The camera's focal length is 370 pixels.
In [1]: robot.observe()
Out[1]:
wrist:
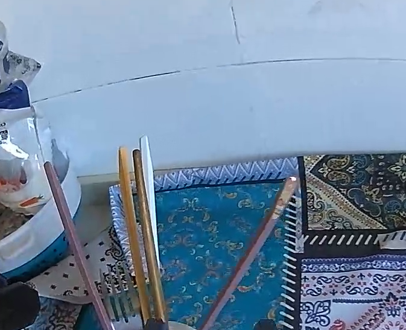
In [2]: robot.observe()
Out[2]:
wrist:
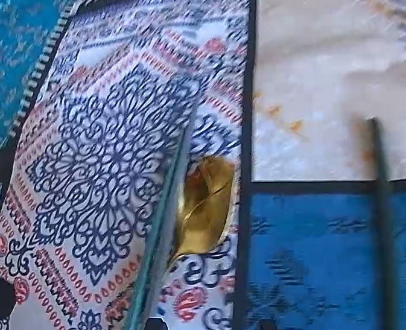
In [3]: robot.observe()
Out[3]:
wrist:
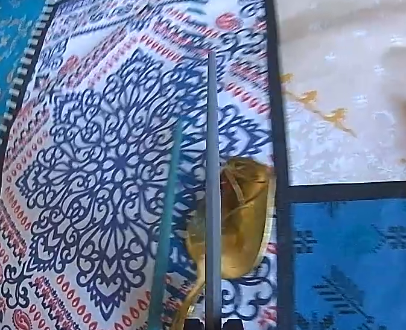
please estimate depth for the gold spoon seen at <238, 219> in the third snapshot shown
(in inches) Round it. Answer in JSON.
{"value_in": 6}
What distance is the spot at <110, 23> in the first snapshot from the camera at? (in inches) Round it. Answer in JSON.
{"value_in": 15}
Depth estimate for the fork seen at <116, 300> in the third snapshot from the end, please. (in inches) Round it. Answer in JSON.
{"value_in": 15}
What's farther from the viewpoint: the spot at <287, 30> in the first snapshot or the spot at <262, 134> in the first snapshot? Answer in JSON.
{"value": "spot at <262, 134> in the first snapshot"}
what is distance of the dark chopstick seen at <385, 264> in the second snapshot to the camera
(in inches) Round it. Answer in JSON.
{"value_in": 6}
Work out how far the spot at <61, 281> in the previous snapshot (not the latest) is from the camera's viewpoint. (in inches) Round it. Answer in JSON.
{"value_in": 8}
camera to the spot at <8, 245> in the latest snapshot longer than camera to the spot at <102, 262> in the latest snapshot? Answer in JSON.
{"value": true}
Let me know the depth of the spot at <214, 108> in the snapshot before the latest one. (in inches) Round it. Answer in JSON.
{"value_in": 8}
